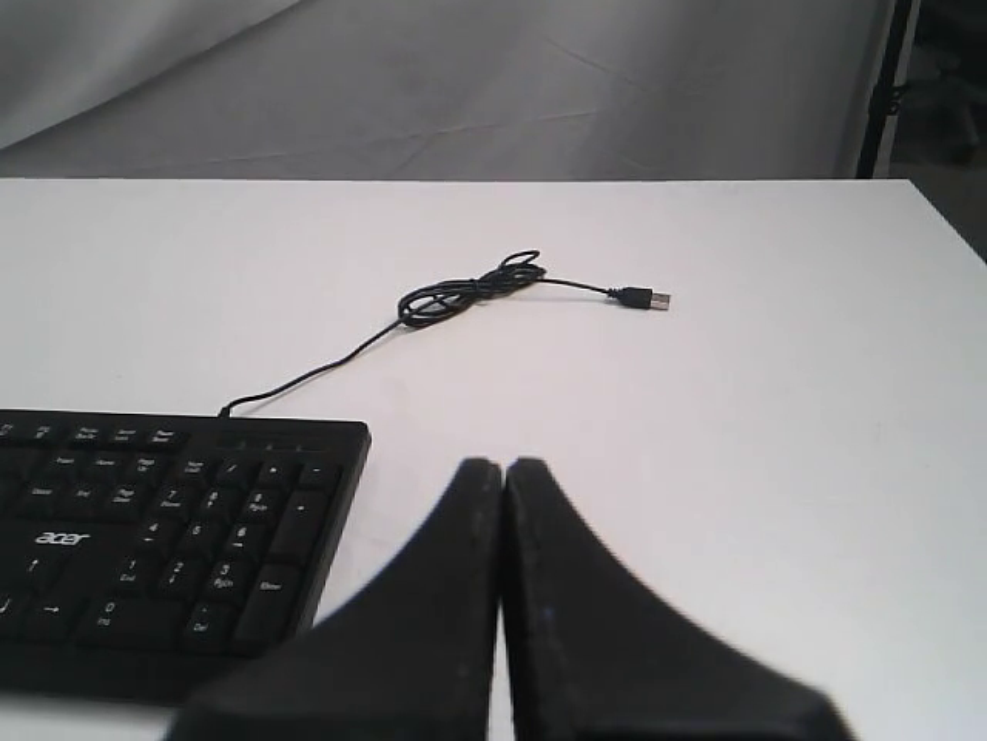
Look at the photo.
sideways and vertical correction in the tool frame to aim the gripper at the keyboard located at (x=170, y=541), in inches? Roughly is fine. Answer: You'd move 5 inches left and 4 inches down.
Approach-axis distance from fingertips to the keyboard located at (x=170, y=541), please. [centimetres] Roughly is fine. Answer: 17 centimetres forward.
